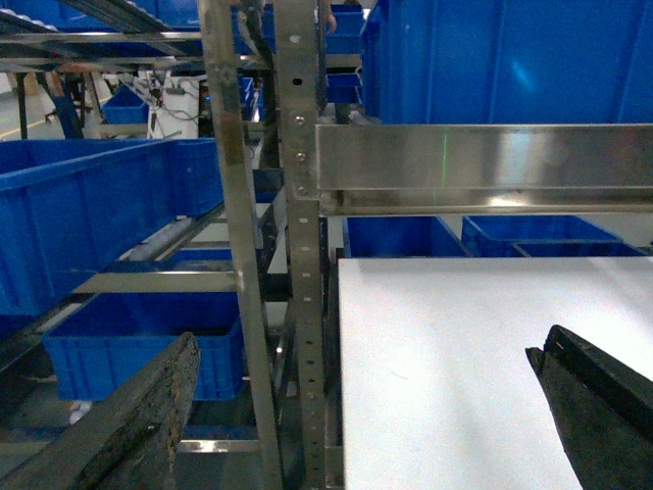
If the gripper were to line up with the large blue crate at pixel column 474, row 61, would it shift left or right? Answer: The large blue crate at pixel column 474, row 61? right.
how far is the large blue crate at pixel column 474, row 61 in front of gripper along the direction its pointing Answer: Around 0.385 meters forward.
